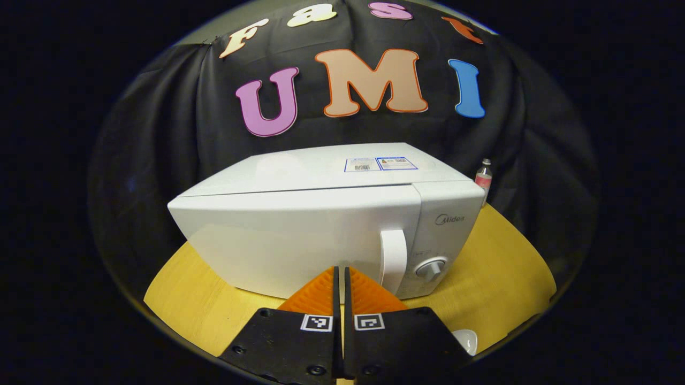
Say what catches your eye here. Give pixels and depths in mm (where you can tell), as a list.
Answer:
- round control knob [431, 269]: 153 mm
- yellow wooden table [197, 300]

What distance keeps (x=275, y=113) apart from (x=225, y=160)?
0.342 meters

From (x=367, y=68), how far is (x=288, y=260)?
596 millimetres

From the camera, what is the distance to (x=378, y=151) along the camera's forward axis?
0.271m

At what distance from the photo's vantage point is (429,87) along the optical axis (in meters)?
0.398

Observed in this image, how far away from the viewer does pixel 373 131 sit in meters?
0.512

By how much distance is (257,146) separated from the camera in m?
0.579

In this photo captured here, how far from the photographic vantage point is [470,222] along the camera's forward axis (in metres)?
0.131

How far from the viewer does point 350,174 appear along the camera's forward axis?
0.172 metres

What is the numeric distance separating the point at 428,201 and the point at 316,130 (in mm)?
504

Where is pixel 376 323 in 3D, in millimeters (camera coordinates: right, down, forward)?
(17, 71, 60)

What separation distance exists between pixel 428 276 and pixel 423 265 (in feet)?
0.061

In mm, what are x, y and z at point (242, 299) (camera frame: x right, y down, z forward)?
(-202, 236, 240)

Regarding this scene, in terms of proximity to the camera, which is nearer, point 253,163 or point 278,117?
point 253,163

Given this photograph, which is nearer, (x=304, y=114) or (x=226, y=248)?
(x=226, y=248)

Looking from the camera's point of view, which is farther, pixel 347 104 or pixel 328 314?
pixel 347 104

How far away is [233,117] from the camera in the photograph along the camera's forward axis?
0.522 m

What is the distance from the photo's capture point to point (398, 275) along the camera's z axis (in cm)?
12.5
